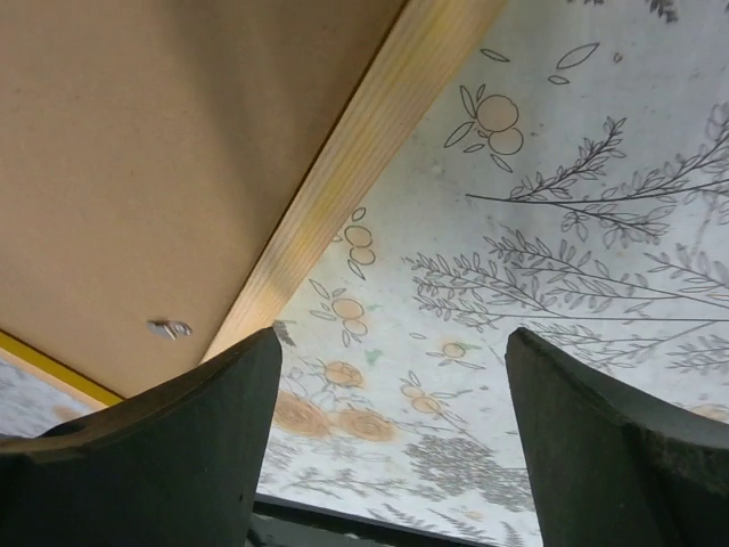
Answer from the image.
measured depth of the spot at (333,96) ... 12.6 centimeters.
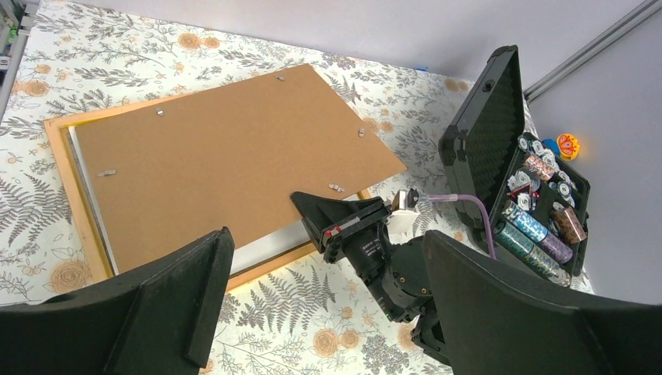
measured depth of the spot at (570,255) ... 66.7 centimeters.
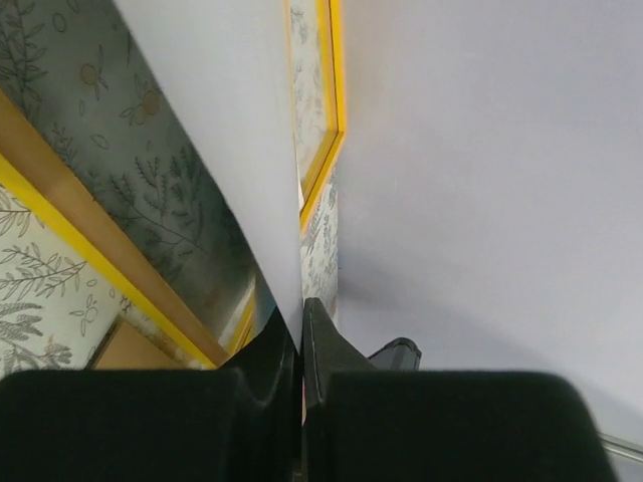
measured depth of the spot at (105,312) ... 22.6 centimeters.
